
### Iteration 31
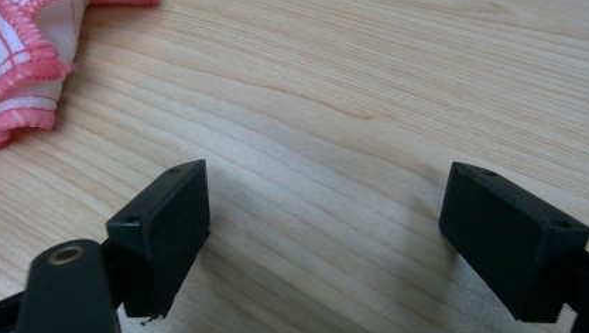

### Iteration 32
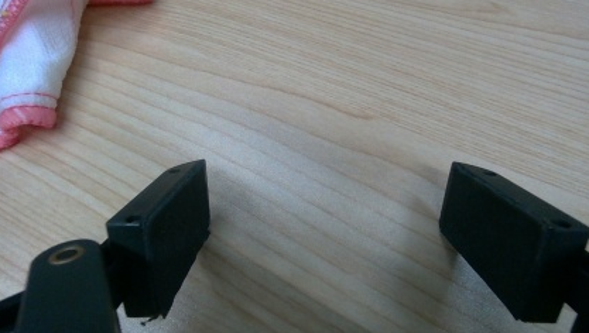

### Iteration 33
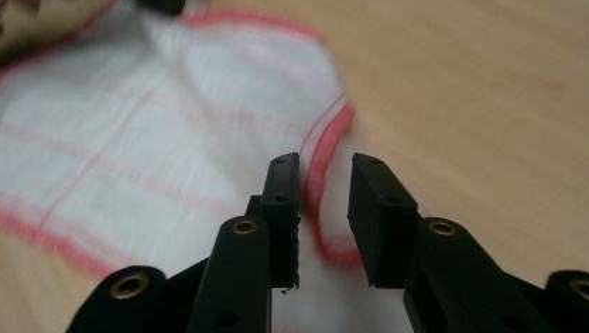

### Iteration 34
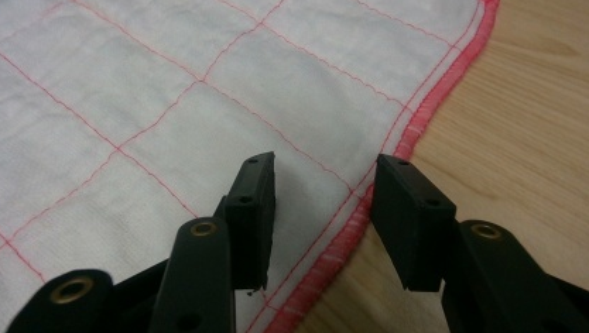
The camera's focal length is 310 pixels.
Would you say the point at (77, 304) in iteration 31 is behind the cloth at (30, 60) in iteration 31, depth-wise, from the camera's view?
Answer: no
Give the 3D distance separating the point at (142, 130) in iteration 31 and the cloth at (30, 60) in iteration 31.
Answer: 4.2 centimeters
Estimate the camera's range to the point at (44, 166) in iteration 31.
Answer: 11.3 centimeters
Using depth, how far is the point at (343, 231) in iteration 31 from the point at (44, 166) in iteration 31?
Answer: 11.2 centimeters
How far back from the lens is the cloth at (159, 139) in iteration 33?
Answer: 17.4 centimeters
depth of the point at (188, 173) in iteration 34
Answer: 12.0 centimeters
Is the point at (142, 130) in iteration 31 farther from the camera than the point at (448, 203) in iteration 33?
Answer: no
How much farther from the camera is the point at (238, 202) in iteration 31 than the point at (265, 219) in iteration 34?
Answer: 2.7 centimeters
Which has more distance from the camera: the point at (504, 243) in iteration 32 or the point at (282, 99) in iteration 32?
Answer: the point at (282, 99) in iteration 32
